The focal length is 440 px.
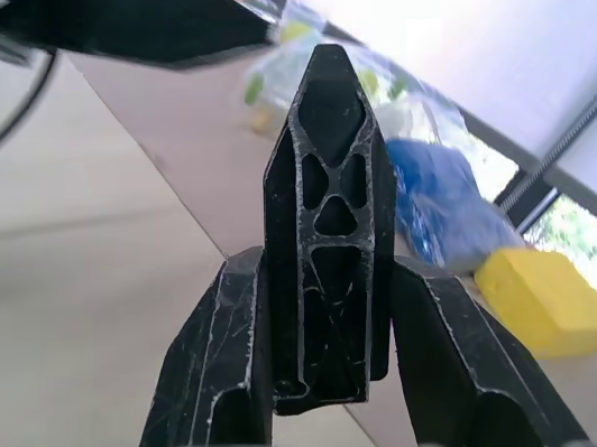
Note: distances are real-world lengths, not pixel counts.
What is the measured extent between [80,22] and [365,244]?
118 millimetres

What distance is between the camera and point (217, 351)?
6.4cm

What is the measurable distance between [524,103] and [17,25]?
0.74 m

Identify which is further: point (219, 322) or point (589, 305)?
point (589, 305)

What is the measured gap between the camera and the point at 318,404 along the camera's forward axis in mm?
90

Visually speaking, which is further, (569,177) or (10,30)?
(569,177)

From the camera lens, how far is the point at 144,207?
366 millimetres

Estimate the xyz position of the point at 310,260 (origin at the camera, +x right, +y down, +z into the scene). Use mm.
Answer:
(2, 7, 84)

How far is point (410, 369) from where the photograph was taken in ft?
0.26

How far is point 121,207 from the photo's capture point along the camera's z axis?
35.6cm

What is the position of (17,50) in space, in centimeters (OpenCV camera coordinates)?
(-9.4, -5.8, 14.5)

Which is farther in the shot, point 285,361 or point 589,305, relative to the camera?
point 589,305

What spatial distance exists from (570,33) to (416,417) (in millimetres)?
755

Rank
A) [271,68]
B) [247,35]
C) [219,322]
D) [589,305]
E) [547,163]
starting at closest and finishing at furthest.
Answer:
[219,322], [247,35], [589,305], [271,68], [547,163]

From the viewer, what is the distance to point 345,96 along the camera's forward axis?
0.09m

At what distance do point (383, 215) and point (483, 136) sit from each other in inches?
29.66

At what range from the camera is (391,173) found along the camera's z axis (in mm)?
87

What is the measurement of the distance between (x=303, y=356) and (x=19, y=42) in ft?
0.44

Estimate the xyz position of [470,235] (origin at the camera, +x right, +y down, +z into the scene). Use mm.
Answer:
(176, 12, 451)

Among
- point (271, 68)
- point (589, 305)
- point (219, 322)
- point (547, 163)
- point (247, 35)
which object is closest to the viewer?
point (219, 322)

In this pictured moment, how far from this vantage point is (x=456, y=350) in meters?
0.06

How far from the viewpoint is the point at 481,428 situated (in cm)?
6.2
